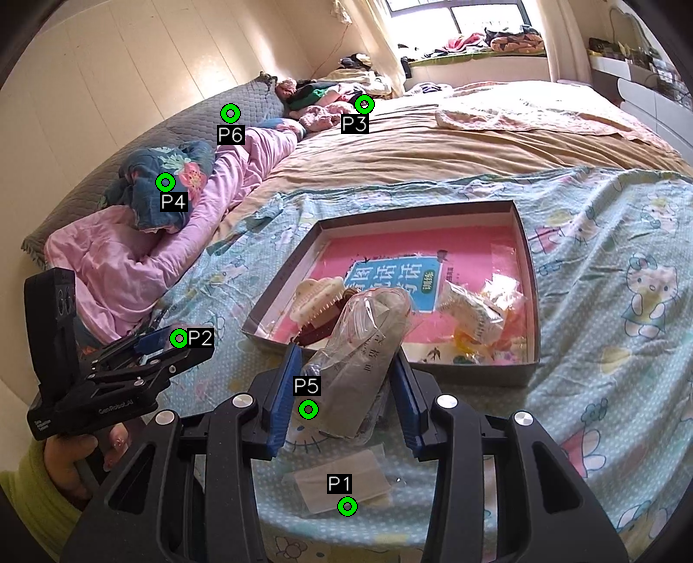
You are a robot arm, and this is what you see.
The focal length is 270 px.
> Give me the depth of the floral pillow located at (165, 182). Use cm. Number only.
52.7
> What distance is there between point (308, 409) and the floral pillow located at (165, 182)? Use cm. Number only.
68.5
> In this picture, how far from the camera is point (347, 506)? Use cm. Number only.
15.2
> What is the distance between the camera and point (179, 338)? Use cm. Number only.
19.7
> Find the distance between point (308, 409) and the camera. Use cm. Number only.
10.9
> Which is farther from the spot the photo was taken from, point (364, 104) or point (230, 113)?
point (364, 104)
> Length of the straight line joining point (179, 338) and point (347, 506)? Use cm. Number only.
19.6
